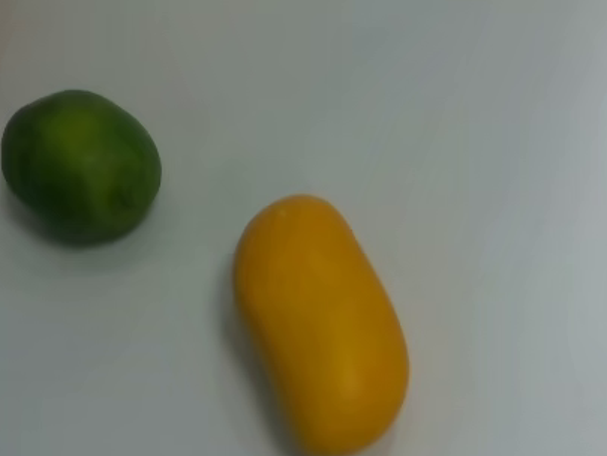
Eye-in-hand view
Operator: From the camera's point of view, is the fruit near (80, 165) or the spot at (225, 140) farther away? Format: JSON
Robot: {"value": "spot at (225, 140)"}
Operator: what depth is the spot at (427, 219) at
(Unit: centimeters) Format: JSON
Robot: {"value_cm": 35.3}
Operator: Which is farther from the spot the photo was taken from, the mango near (319, 324) or the spot at (588, 14)? Format: JSON
Robot: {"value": "spot at (588, 14)"}
Operator: If I'm looking through this camera, how far away is the spot at (140, 246)? (Unit: centimeters) Format: JSON
Robot: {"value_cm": 35.0}
Operator: How far off is the fruit near (80, 165) from the mango near (319, 324)? (Unit: centimeters) Format: JSON
Robot: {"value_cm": 9.8}
Operator: I need the actual distance from the spot at (594, 120) to the spot at (225, 140), not the on-screen one. (Unit: centimeters) Format: JSON
Robot: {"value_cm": 15.1}
Operator: How far are the spot at (570, 200) and the spot at (588, 14) from each other? (Unit: centimeters) Format: JSON
Robot: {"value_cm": 9.6}
